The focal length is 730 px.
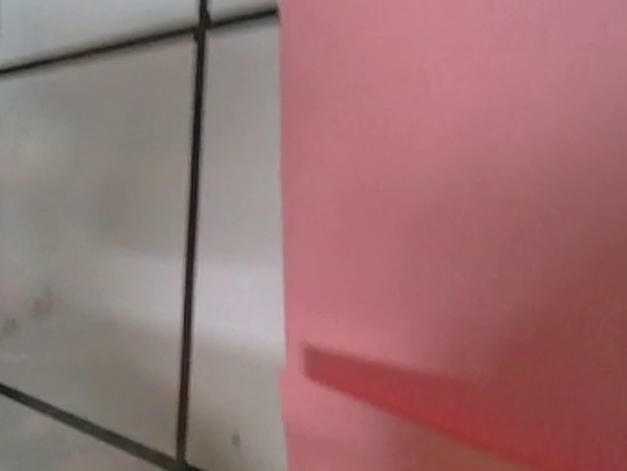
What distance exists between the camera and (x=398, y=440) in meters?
0.127

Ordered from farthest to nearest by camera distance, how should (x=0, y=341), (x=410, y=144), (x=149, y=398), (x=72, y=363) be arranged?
(x=0, y=341) → (x=72, y=363) → (x=149, y=398) → (x=410, y=144)

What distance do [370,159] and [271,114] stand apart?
0.026 metres

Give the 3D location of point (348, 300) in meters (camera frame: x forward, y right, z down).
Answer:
(0.135, 0.006, 0.012)

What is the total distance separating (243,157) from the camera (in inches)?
6.03

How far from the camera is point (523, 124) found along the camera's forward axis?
4.54 inches

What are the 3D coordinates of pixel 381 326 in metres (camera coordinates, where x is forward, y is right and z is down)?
(0.130, 0.012, 0.016)

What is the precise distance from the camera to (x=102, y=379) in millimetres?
185

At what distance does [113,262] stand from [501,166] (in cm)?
10.5

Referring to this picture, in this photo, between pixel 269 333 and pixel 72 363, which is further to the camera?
pixel 72 363

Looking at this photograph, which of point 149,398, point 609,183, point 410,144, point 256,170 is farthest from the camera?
point 149,398

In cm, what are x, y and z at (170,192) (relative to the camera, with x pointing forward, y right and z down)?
(16.8, -3.4, -1.0)

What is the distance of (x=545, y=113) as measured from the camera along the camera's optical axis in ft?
0.371

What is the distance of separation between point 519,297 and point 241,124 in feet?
0.227

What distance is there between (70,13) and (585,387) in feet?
0.528

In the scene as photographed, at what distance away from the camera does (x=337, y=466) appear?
0.135 metres

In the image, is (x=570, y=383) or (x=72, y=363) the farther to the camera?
(x=72, y=363)

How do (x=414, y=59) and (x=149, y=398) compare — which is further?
(x=149, y=398)

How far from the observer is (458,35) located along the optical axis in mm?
123

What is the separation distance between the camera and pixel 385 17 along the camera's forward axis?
0.432ft

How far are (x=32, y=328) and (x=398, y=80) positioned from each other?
13.7 centimetres

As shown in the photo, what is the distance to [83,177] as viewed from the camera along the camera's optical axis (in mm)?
192

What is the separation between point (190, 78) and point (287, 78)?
0.096 feet
